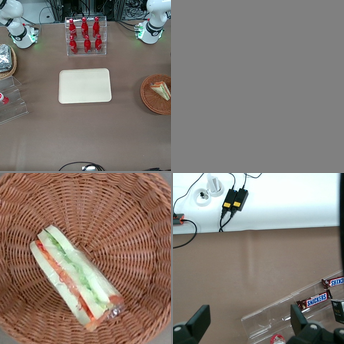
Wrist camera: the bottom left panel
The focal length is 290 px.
Q1. What's the spatial distance between the large round reddish-brown wicker basket located at (147, 215) and point (111, 333)? Answer in centimeters.
A1. 17.9 cm

Q2. Find the distance between point (154, 230) and point (111, 174). Answer in centimeters.
A2. 9.7 cm

Q3. What's the depth to point (54, 235)? Answer in centimeters.
A3. 39.0 cm

Q4. For this image, determine the depth of the large round reddish-brown wicker basket located at (147, 215). Answer in centimeters.
A4. 41.1 cm

Q5. How far away does point (45, 236) sit from the point where this was shot? Answer in centimeters.
A5. 39.5 cm

Q6. distance camera point (154, 230)
Answer in centimeters.
A6. 41.1 cm

Q7. Find the distance between point (111, 174) and the camera. Answer in centimeters.
A7. 38.1 cm

Q8. Camera distance of point (111, 333)? Answer in centimeters.
A8. 43.3 cm

